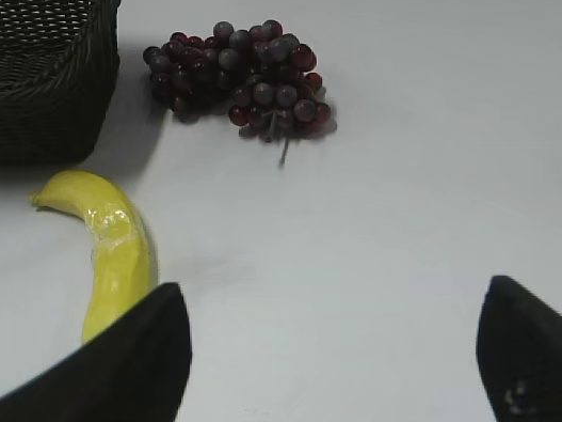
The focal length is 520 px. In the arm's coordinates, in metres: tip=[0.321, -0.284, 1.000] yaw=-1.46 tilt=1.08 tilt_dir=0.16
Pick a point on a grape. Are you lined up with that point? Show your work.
Grape: pixel (242, 80)
Going straight down, the gripper lands: below the image
Gap right in the image ≈ -0.092 m
Gap up in the image ≈ 0.315 m
Image right, in the arm's axes = (cos(yaw), sin(yaw)) = (cos(-1.46), sin(-1.46)) = (0.111, -0.994)
Image up, in the arm's axes = (-sin(yaw), cos(yaw)) = (0.994, 0.111)
Move = gap right · image right + gap up · image up = -0.092 · (0.111, -0.994) + 0.315 · (0.994, 0.111) = (0.303, 0.126) m
Goal = tip + move = (0.321, -0.284) + (0.303, 0.126) = (0.624, -0.158) m
Length of the move = √(0.303² + 0.126²) = 0.328 m
Lined up (within 0.02 m)? 0.328 ≥ 0.02, so no
